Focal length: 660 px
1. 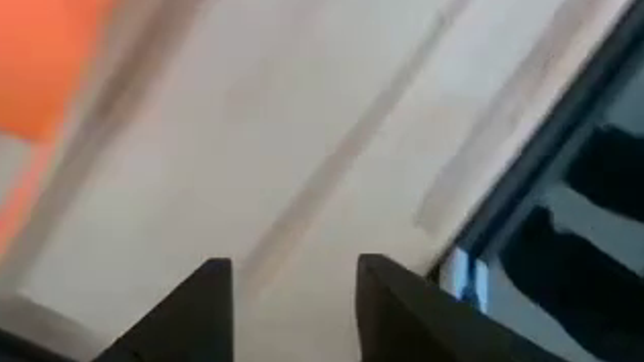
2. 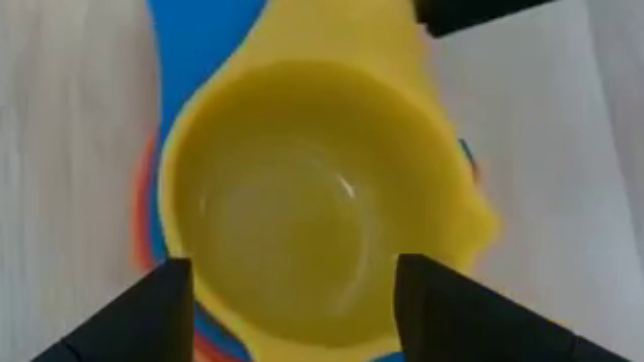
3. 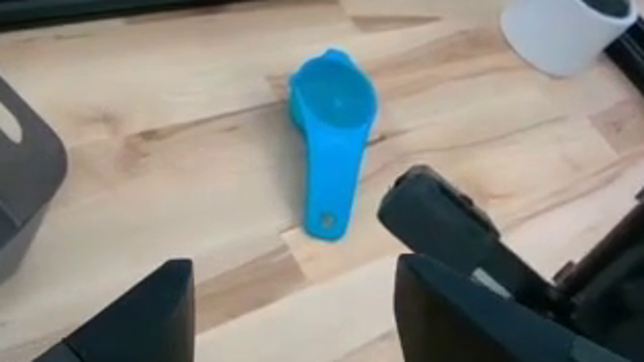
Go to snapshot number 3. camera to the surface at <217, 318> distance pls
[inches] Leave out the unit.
14.5
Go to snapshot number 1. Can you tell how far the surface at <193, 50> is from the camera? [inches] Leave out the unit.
8.2
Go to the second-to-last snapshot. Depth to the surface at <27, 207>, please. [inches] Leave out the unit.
7.7
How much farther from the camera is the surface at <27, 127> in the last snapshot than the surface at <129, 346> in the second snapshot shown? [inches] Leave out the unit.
8.6
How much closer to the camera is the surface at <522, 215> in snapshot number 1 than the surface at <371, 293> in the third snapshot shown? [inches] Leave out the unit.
6.2
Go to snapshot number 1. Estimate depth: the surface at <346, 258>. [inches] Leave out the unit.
10.4
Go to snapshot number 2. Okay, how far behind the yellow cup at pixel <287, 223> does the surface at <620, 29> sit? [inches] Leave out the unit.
4.7
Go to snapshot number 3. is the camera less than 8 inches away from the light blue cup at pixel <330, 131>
nope
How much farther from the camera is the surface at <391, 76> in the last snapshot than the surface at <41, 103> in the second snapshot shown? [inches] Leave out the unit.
14.1
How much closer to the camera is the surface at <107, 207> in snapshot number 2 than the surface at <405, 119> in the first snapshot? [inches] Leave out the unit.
1.8
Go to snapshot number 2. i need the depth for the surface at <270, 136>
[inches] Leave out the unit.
6.9
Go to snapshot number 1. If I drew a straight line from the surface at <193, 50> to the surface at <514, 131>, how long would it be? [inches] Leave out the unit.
5.2
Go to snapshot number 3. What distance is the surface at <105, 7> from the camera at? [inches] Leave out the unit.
17.5
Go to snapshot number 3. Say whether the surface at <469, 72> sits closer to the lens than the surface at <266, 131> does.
nope
